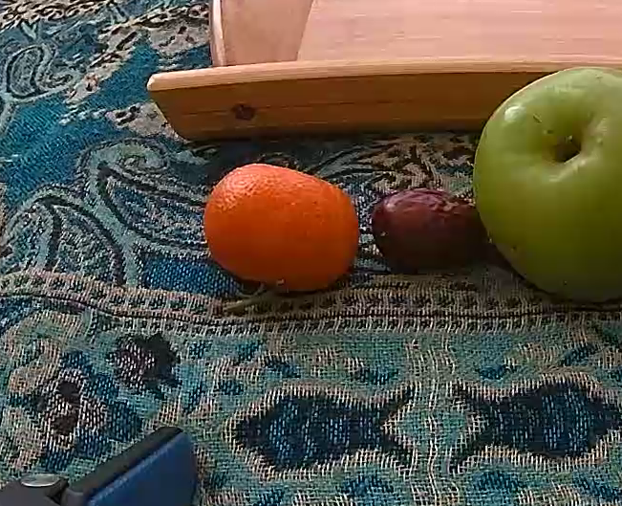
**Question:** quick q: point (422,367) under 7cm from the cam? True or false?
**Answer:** false

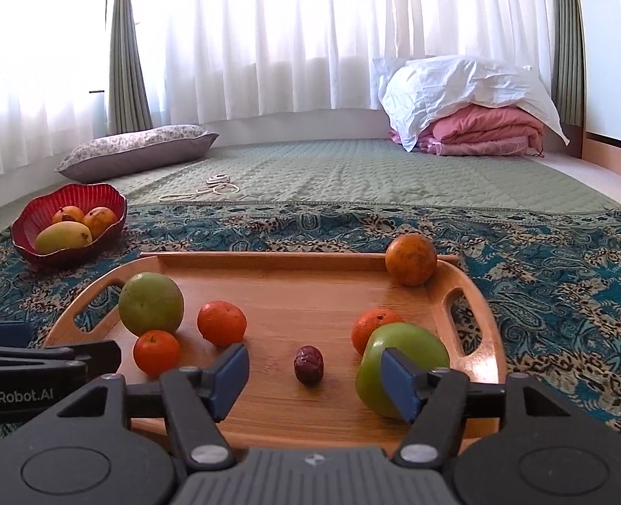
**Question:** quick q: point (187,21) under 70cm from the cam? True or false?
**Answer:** false

